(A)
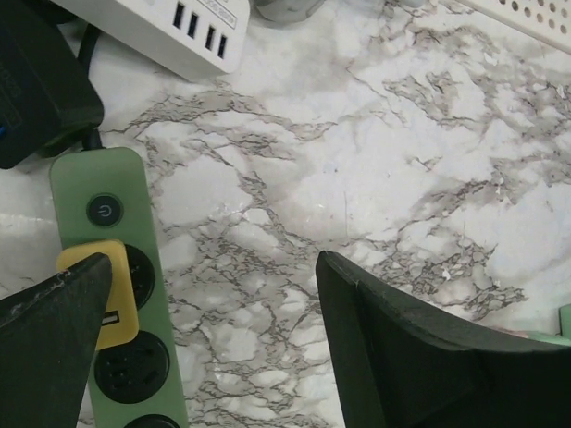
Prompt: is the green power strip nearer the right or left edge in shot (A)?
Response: Left

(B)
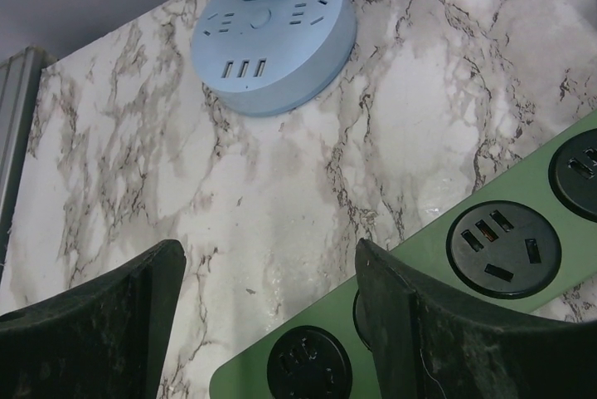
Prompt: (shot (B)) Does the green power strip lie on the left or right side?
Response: Right

